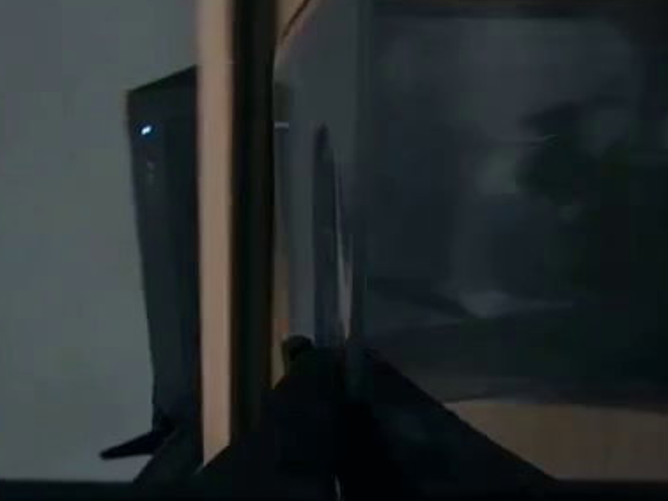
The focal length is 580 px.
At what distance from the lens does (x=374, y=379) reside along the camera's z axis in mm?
86

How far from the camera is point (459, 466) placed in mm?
63

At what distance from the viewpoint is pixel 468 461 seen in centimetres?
6.4

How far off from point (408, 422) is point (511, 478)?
16mm

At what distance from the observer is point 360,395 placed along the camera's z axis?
8.2 cm

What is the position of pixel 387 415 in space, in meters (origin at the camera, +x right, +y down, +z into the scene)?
(0.007, 0.022, 0.075)

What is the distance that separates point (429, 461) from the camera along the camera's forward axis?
2.49 inches

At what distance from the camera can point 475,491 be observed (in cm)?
5.4

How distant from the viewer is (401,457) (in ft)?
0.214

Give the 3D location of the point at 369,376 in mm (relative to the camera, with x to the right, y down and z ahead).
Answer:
(5, 19, 88)

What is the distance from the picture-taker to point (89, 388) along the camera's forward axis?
14.42 inches

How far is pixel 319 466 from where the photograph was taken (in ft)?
0.201

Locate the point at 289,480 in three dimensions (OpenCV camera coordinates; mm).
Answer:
(-5, 24, 57)
